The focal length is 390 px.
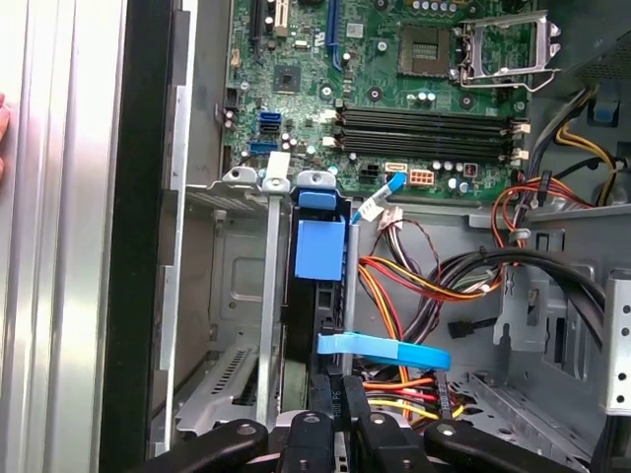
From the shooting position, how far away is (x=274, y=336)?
17.9 cm

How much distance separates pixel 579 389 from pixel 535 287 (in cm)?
7.0

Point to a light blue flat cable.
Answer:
(385, 347)

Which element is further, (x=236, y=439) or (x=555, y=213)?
(x=555, y=213)

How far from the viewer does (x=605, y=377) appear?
0.173 metres

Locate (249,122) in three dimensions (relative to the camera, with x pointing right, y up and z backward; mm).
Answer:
(-53, 96, -312)

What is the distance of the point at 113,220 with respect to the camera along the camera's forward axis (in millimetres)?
158

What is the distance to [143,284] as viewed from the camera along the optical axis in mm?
158

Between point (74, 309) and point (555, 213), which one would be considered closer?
point (555, 213)

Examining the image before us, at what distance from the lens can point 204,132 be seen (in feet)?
0.862

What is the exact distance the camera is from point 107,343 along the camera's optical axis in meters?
0.157

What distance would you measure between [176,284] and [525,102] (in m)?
0.302

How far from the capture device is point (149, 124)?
15.8cm

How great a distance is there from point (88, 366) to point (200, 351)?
0.407 ft

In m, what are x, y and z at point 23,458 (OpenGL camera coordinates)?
(-0.251, -0.186, -0.332)

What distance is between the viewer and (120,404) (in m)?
0.158

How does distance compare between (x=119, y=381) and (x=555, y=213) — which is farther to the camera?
(x=555, y=213)

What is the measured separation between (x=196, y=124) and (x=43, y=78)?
0.191 meters
